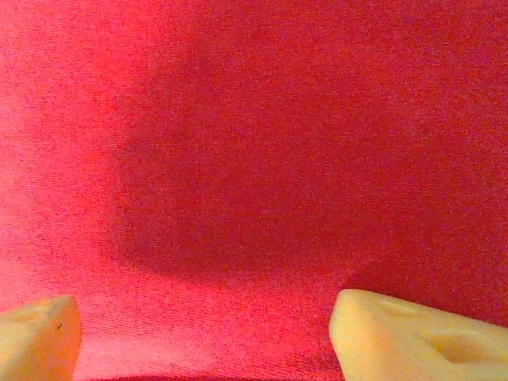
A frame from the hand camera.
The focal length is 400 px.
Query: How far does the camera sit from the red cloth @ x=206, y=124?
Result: 9.6 centimetres
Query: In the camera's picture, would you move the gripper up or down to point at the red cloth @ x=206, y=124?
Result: up
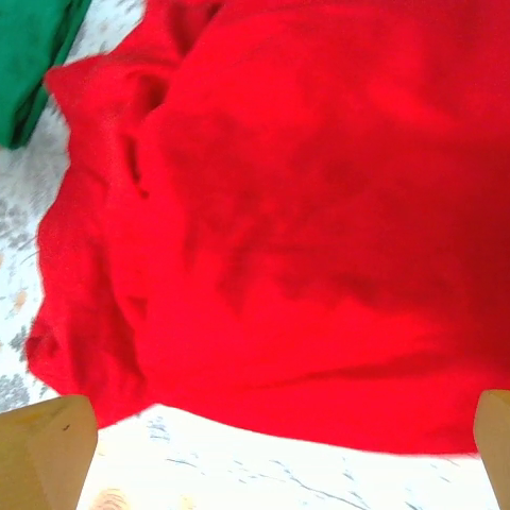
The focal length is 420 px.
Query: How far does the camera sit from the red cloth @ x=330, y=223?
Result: 21.9 centimetres
